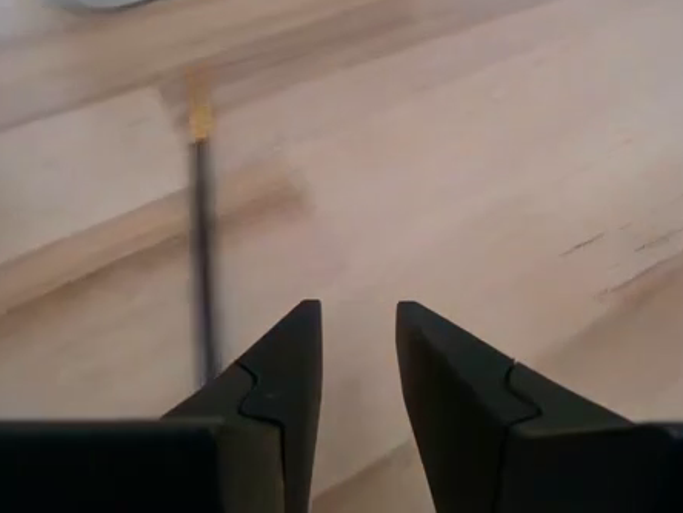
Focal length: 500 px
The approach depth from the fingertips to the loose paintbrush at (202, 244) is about 0.042 m.
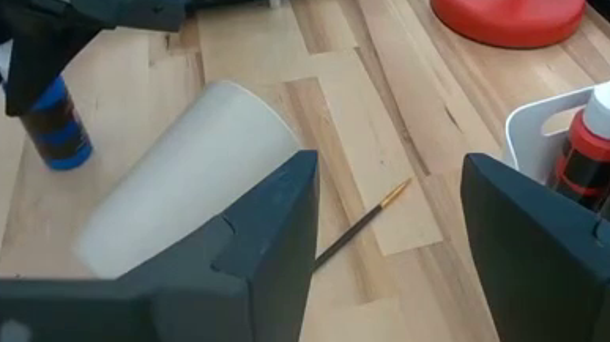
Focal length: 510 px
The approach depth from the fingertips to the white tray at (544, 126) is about 0.201 m.
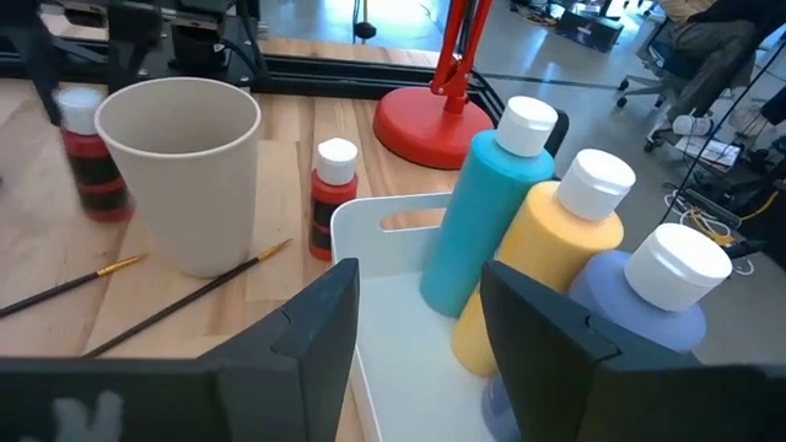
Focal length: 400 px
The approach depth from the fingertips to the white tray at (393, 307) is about 0.164 m.
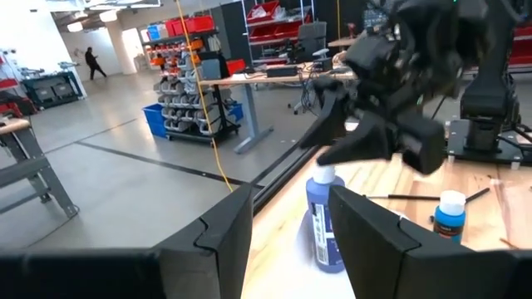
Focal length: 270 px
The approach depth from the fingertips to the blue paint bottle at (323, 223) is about 0.196 m.
